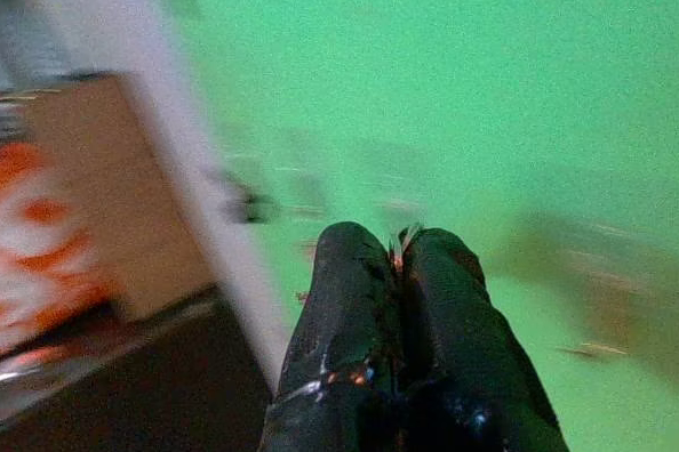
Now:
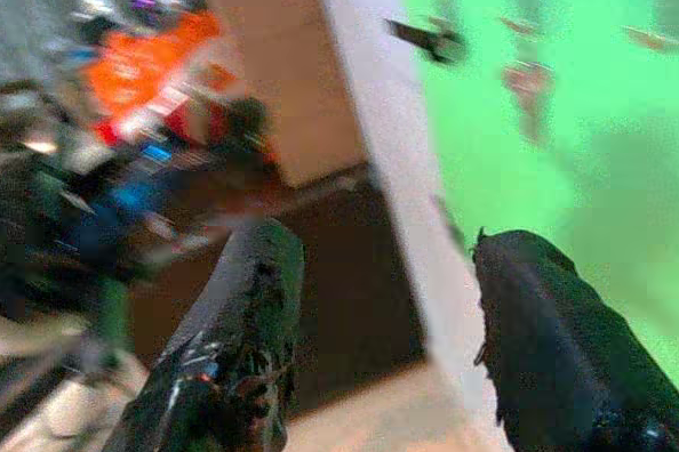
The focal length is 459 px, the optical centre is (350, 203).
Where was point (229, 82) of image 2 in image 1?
[60, 215]
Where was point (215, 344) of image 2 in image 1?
on the gripper
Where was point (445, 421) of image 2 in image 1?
out of view
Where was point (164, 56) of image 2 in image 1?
out of view
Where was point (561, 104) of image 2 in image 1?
hidden
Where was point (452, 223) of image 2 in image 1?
hidden
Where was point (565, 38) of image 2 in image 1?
hidden
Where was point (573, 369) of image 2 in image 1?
on the gripper
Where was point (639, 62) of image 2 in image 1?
hidden
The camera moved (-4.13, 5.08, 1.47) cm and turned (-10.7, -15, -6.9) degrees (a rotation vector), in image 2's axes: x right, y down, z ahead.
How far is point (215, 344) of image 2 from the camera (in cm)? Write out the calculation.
Same point in image 1: it moves with the camera, so can't triangulate
Estimated depth: about 6.0 cm
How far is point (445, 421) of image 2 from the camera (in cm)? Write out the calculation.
Same point in image 1: out of view, so can't triangulate
Estimated depth: about 86.5 cm
